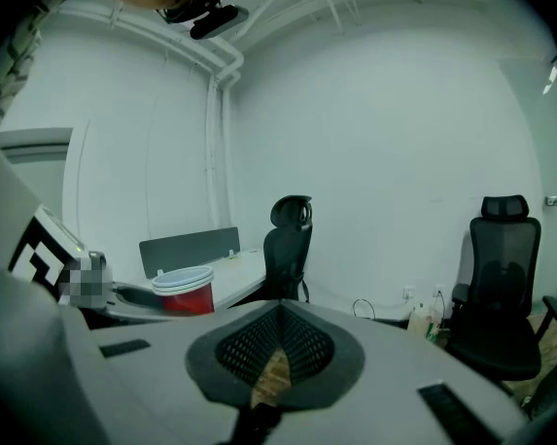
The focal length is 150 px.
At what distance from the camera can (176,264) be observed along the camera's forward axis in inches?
33.18

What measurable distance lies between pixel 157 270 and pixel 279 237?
784 mm

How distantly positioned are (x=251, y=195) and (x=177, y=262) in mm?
871

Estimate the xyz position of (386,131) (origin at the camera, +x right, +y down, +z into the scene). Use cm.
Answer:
(77.6, -67.2, 83.4)

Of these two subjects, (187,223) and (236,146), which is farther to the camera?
(236,146)

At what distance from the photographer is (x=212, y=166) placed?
121.0cm

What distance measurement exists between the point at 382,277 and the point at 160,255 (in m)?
1.55

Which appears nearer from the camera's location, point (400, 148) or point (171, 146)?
point (400, 148)

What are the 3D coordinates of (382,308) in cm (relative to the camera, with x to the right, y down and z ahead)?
(85.0, 69.8, 93.9)

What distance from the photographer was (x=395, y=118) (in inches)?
30.66

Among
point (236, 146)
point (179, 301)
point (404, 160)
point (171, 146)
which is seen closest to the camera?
point (179, 301)

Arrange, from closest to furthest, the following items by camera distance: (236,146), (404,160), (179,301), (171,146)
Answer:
(179,301), (404,160), (171,146), (236,146)

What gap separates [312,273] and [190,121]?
1.75m

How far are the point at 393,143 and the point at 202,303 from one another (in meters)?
1.31

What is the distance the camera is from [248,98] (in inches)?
54.38

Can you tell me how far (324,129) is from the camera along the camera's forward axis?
1059 mm

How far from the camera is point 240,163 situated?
141.7cm

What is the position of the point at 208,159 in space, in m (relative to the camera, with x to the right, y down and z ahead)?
(-0.623, -0.562, 1.201)

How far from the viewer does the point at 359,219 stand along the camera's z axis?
39.70 inches

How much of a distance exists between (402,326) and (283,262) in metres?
1.21

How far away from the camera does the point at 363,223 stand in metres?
1.00

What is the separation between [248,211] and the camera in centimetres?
143.6
